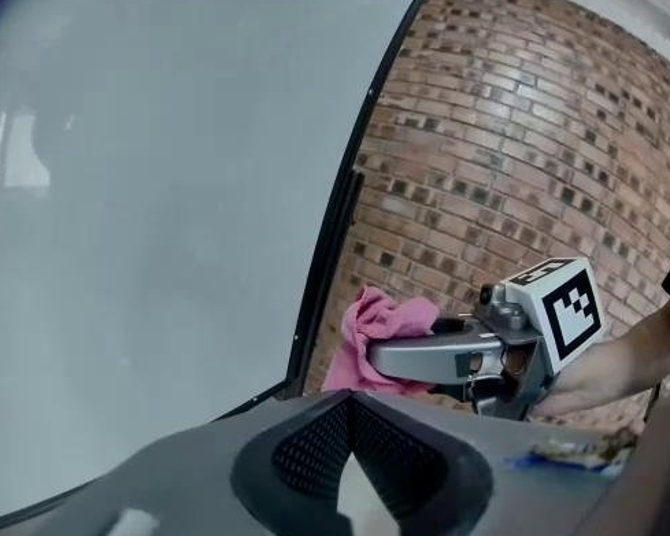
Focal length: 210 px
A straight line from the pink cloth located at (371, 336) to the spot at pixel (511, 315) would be 111 mm long.
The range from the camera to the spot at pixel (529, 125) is 416 mm.
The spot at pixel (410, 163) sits 627 mm from the camera.
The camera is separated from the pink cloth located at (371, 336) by 150 mm.
